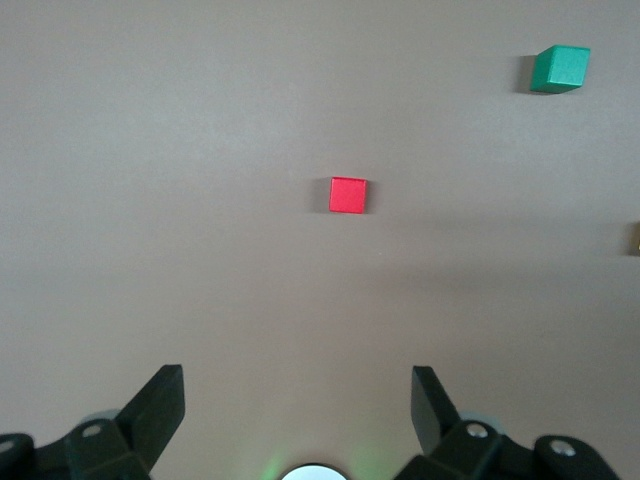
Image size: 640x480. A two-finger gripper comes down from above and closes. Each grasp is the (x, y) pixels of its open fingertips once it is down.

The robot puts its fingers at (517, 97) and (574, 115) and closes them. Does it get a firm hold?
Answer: No

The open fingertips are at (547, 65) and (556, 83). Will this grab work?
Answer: No

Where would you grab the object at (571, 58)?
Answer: [[538, 49], [565, 98]]

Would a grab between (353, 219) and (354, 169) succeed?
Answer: Yes

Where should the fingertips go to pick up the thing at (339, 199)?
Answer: [[324, 192], [370, 196]]

